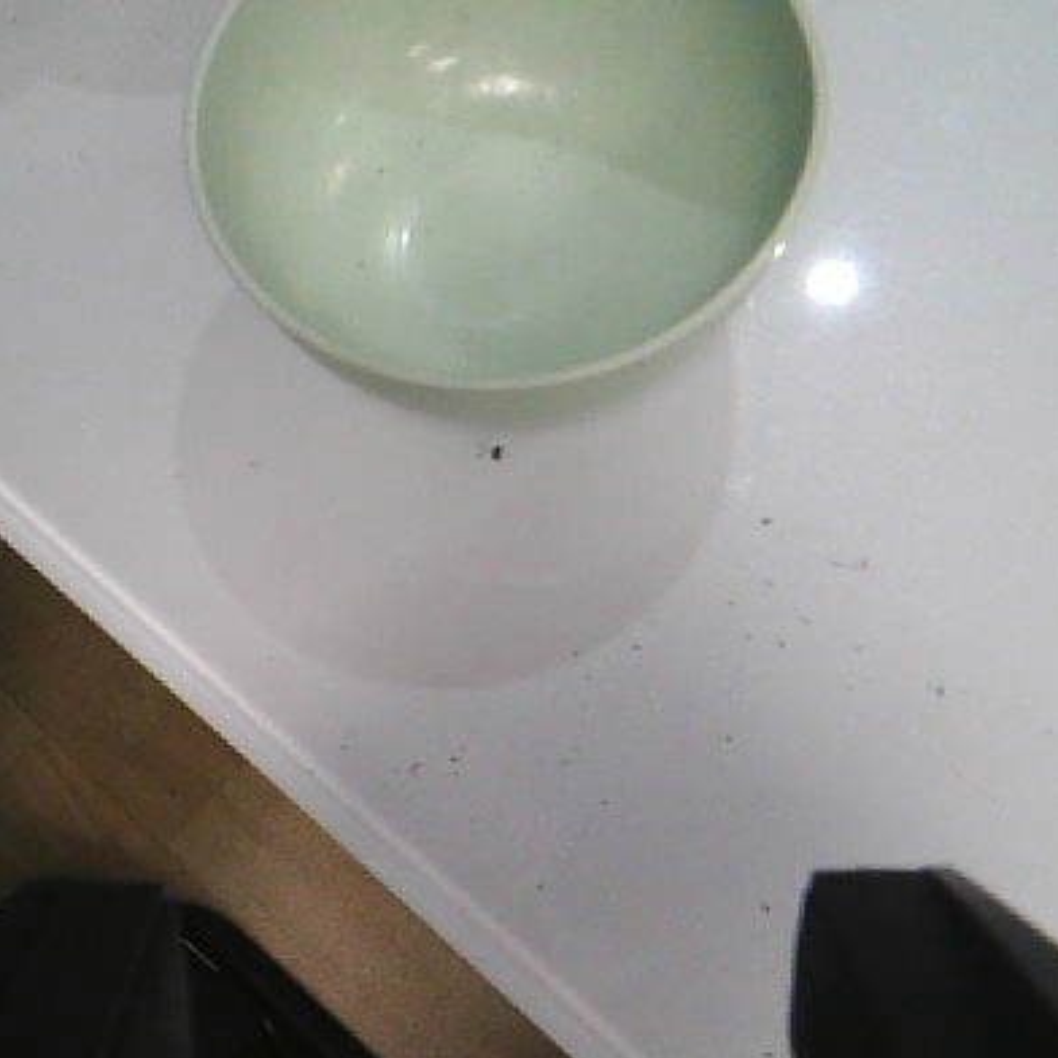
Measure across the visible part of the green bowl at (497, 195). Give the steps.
Actual size ≈ 12.3 cm
Edge pixels: (198, 194), (794, 194)
Size in pixels = 794 - 198 = 596 px
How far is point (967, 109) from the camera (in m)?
0.347
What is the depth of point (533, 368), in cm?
32.2
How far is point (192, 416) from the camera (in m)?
0.335
